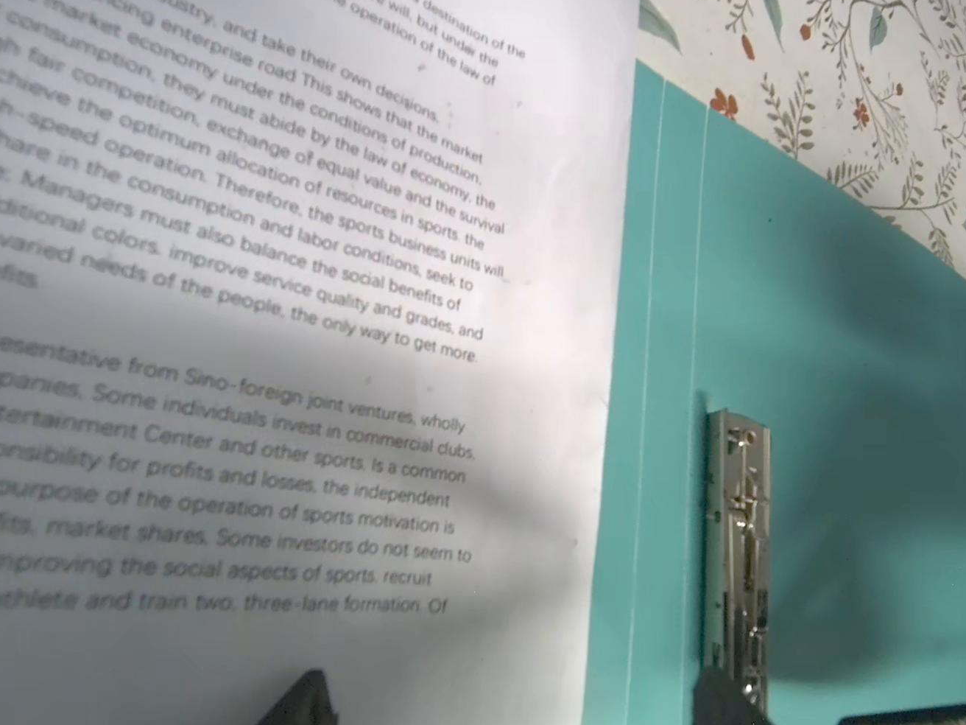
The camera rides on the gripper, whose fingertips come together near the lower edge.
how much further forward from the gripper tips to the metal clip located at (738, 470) 6.8 cm
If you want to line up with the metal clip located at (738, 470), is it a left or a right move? Right
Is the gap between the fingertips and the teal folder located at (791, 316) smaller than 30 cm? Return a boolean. True
